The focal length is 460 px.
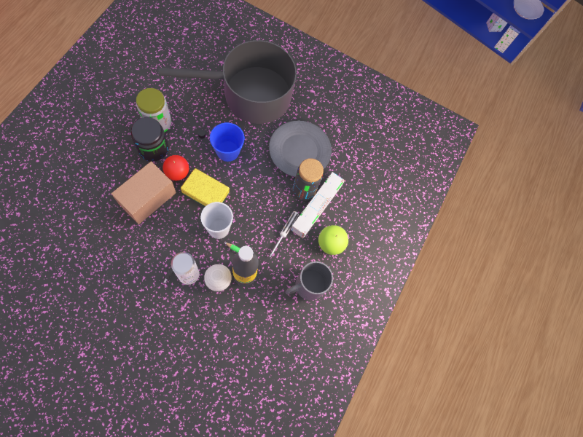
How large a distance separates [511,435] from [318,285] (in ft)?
4.655

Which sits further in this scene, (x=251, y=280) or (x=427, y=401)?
(x=427, y=401)

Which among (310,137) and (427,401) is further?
(427,401)

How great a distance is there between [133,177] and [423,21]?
2168 mm

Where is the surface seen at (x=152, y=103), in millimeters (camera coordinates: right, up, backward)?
(-356, 294, -1170)

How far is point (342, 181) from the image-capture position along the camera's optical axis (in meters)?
1.248

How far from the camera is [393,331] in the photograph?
2067 mm

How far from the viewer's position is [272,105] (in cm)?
123.6

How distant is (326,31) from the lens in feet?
8.368

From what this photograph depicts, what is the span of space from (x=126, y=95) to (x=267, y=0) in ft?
5.196

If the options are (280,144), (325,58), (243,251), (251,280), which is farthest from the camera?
(325,58)

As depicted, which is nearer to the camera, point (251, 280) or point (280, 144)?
point (251, 280)

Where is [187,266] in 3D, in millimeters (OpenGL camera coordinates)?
(-235, -110, -1034)

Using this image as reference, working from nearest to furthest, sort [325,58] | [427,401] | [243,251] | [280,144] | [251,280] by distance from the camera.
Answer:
[243,251] < [251,280] < [280,144] < [325,58] < [427,401]

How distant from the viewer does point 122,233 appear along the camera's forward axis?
1.177 meters

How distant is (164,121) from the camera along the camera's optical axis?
1231 mm

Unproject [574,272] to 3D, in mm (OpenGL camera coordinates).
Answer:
(1398, -268, -2254)

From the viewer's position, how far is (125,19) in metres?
1.382

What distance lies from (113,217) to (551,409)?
2.019m

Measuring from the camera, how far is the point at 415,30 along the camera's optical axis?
2.621m

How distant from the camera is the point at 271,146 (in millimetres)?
1284

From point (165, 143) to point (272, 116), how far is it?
0.307 m

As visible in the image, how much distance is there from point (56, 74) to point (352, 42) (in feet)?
5.589
